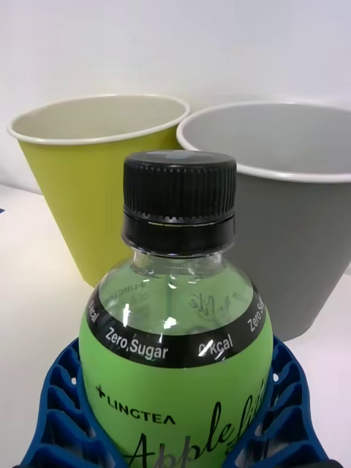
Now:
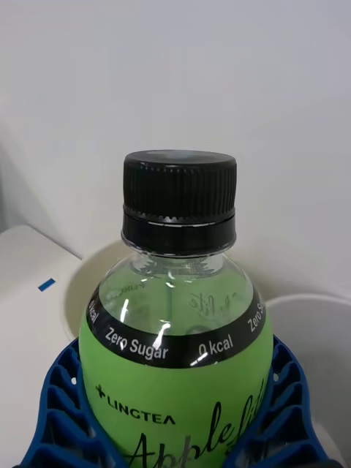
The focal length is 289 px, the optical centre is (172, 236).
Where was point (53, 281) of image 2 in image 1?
[2, 211]
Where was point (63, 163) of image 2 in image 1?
out of view
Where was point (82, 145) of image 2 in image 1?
[14, 27]
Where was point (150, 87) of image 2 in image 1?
out of view
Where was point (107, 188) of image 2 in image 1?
[46, 75]
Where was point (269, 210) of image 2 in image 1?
[200, 21]
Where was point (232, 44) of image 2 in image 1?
out of view
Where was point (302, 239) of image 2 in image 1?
[232, 43]
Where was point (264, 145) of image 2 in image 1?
out of view
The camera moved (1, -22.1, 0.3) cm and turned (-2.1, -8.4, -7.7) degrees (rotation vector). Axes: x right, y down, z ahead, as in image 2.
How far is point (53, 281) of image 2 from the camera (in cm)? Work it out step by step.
In image 1: (2, 211)
Lens distortion: small
Without the rotation = (2, 211) rotated by (2.1, 8.4, 7.7) degrees = (59, 184)
Shift in y = 184 − 281 = -97 px
Pixels from centre = 184 − 236 = -52 px
Depth = (focal length × move down − pixels from centre × move ahead) ÷ shift = (289 × (-22.1) − (-52) × 0.3) ÷ (-97) = (-6386.9 − (-15.6)) ÷ (-97) = -6371.3 ÷ (-97) = 65.7 cm
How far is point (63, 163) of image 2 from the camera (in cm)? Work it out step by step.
In image 1: out of view, so can't triangulate
Depth ≈ 51.4 cm
